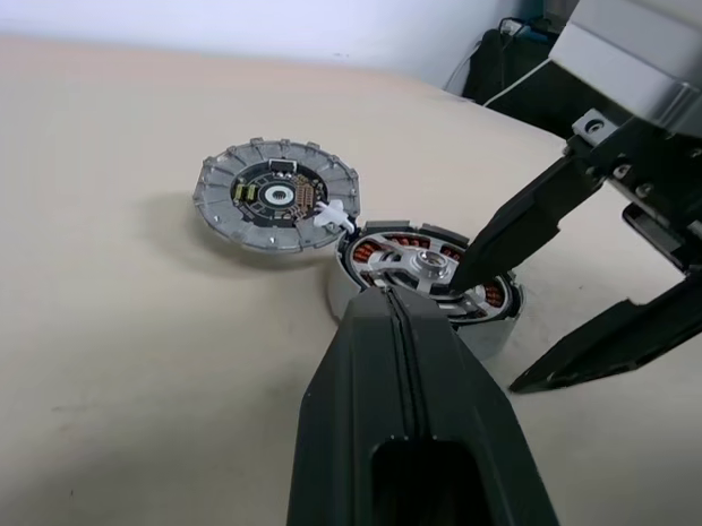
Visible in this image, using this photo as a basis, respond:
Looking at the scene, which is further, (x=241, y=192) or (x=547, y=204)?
(x=241, y=192)

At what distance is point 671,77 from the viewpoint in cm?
10.0

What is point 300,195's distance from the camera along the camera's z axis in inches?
9.55

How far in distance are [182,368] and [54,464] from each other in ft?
0.161

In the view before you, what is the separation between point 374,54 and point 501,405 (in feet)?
3.058

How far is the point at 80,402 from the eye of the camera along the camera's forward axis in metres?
0.145

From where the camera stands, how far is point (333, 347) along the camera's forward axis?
7.7 cm

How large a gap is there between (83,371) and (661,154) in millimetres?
209

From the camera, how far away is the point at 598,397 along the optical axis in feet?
0.664

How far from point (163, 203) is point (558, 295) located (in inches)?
9.74

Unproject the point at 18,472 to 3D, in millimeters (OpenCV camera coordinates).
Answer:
(-94, 59, 123)

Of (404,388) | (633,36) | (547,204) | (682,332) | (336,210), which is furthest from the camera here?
(336,210)

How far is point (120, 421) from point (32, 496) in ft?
0.095

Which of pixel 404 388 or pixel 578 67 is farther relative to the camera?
pixel 578 67

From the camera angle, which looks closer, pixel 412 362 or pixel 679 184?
pixel 412 362

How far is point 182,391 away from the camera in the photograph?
0.517ft

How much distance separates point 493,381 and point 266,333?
139 mm

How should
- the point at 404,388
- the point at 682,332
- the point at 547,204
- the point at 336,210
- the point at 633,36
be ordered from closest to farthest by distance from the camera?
1. the point at 404,388
2. the point at 633,36
3. the point at 682,332
4. the point at 547,204
5. the point at 336,210

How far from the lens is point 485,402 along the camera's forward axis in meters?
0.064

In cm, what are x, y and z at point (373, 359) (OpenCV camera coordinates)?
(0.3, 1.5, 6.7)

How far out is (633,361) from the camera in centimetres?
13.9

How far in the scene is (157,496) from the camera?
4.97 inches

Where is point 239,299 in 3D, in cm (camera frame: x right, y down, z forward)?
(-5.3, 1.7, 20.9)
